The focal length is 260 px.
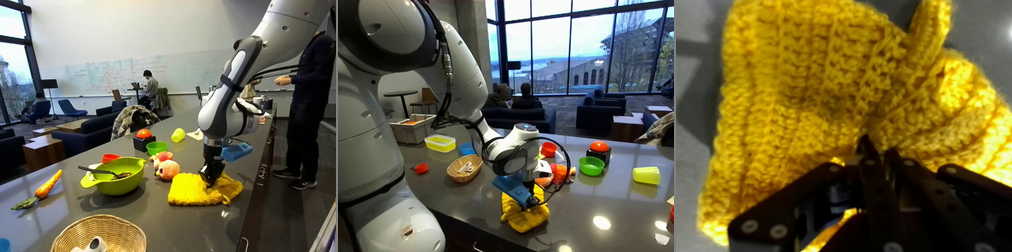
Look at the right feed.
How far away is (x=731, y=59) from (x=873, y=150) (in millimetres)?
91

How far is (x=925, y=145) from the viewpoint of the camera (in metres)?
0.15

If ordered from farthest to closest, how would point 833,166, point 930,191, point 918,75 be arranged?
point 918,75 → point 833,166 → point 930,191

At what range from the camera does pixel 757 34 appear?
0.13 m

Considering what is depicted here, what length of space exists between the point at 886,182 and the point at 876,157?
0.098 ft

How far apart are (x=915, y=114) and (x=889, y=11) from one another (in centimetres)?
6.0

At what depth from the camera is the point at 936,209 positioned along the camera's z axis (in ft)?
0.29

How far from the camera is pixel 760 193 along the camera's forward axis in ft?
0.50

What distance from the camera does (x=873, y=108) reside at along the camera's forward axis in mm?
151

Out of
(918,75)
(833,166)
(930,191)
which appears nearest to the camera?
(930,191)

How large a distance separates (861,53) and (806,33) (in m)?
0.03

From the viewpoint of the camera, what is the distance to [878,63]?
0.14 metres

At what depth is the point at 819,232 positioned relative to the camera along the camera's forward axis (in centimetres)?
11.3

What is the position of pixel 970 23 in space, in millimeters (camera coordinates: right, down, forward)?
(74, -61, 157)

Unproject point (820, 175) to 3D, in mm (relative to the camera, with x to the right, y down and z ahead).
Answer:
(-11, 22, 114)

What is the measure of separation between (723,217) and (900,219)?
0.365ft

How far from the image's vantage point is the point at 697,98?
144mm

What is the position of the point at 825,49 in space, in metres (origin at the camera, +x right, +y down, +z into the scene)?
(-0.010, -0.041, 0.138)

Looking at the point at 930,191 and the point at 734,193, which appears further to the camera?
the point at 734,193

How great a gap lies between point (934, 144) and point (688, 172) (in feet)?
0.51

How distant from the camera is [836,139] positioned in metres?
0.15

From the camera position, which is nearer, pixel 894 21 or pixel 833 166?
pixel 833 166
